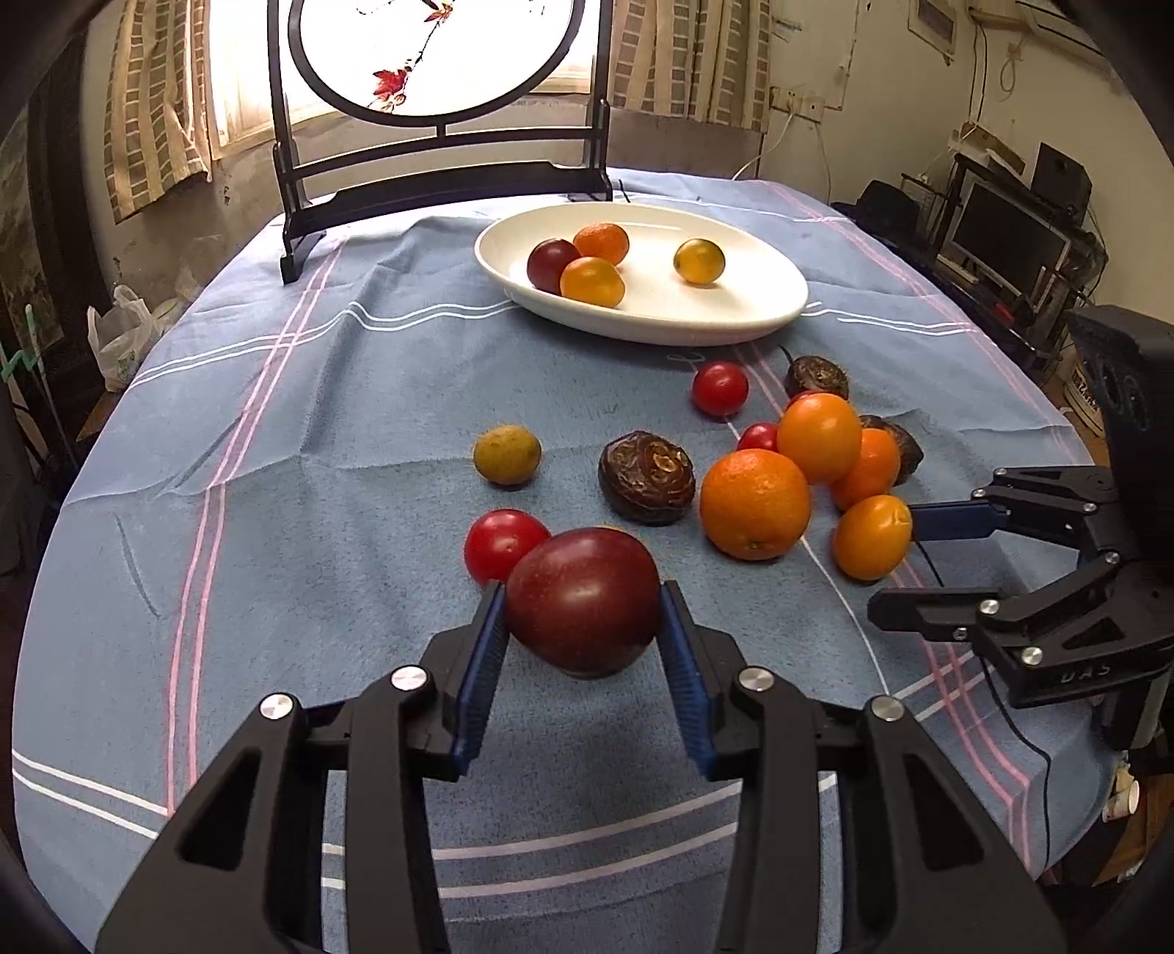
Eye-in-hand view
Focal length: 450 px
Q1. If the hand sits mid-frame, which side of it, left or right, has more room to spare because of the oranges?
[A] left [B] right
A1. A

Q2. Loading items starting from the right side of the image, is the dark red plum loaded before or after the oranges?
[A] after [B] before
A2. A

